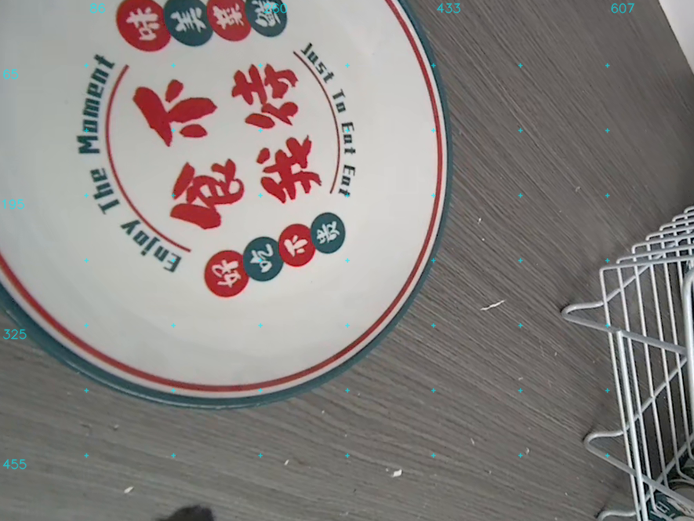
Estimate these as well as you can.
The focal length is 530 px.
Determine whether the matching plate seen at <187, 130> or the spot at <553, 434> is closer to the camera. the matching plate seen at <187, 130>
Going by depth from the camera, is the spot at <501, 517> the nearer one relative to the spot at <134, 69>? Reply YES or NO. NO
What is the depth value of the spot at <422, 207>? around 10.4 inches
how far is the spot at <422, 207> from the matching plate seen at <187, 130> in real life around 4.3 inches
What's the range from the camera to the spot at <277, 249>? around 9.4 inches
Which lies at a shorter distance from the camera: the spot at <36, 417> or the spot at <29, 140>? the spot at <29, 140>
